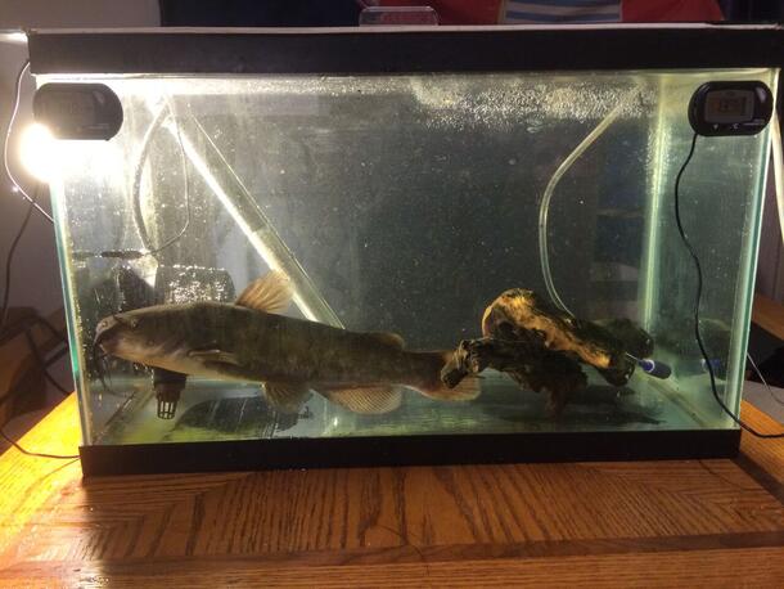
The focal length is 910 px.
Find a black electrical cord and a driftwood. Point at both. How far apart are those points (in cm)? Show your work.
Black electrical cord: at (698, 300), depth ≈ 76.0 cm
Driftwood: at (546, 347), depth ≈ 70.8 cm
Gap in the image plane ≈ 14.0 cm
Depth gap = 76.0 - 70.8 = 5.2 cm
Total distance = sqrt(gap in the image plane^2 + depth gap^2) = sqrt(14.0^2 + 5.2^2) = 14.9 cm
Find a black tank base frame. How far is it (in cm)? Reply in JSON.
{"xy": [404, 450], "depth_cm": 73.7}
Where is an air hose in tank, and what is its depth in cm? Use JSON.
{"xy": [544, 216], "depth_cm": 75.5}
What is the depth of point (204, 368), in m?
0.711
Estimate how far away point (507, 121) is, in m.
0.723
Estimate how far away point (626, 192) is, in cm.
75.6
